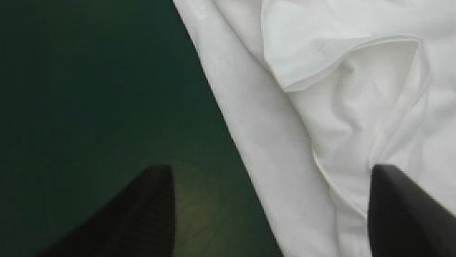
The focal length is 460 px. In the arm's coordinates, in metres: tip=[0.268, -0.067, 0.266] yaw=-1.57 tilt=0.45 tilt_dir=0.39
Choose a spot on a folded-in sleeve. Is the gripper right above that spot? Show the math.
Folded-in sleeve: pixel (349, 91)
Where the gripper would land: (323, 140)
Gap right in the image ≈ 0.016 m
Gap up in the image ≈ 0.029 m
Image right, in the arm's axes = (cos(yaw), sin(yaw)) = (cos(-1.57), sin(-1.57)) = (0.001, -1.000)
Image up, in the arm's axes = (-sin(yaw), cos(yaw)) = (1.000, 0.001)
Move = gap right · image right + gap up · image up = 0.016 · (0.001, -1.000) + 0.029 · (1.000, 0.001) = (0.029, -0.016) m
Target = tip + move = (0.268, -0.067) + (0.029, -0.016) = (0.297, -0.083) m
Length of the move = √(0.029² + (-0.016)²) = 0.033 m
Lined up (within 0.02 m)? 0.033 ≥ 0.02, so no
